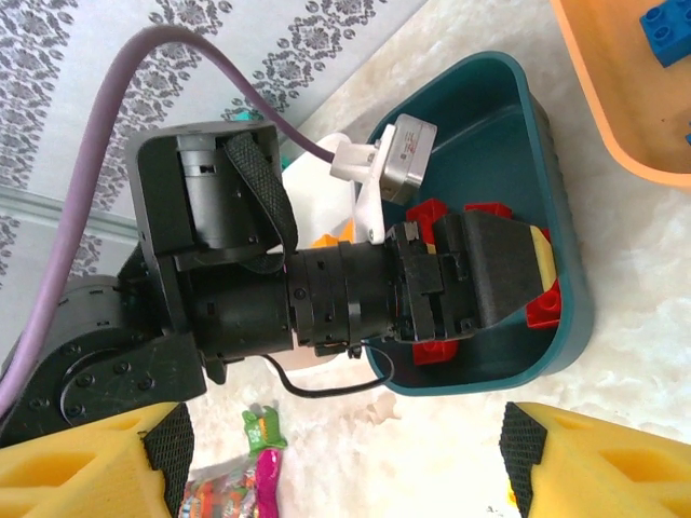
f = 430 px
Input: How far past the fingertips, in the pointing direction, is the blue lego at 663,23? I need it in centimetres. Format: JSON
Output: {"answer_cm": 22.9}
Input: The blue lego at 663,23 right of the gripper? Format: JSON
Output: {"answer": true}
